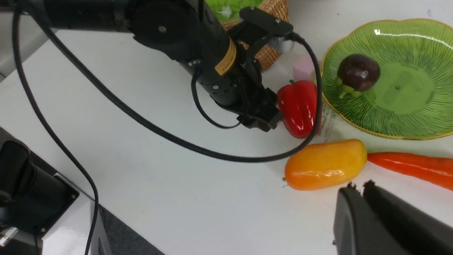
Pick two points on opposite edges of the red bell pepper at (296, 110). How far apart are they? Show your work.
Real span ≈ 8.9 cm
Endpoints: (296, 137), (297, 81)
Span in pixels = √((297 − 296)² + (137 − 81)²) = 56 px
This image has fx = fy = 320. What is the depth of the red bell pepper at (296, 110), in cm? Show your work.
Distance = focal length × real span / span in pixels = 320 × 8.9 / 56 = 50.9 cm
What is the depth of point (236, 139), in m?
0.56
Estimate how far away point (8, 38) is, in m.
0.97
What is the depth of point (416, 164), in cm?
43.2
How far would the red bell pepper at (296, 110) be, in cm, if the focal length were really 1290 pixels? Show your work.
Distance = focal length × real span / span in pixels = 1290 × 8.9 / 56 = 205.0 cm
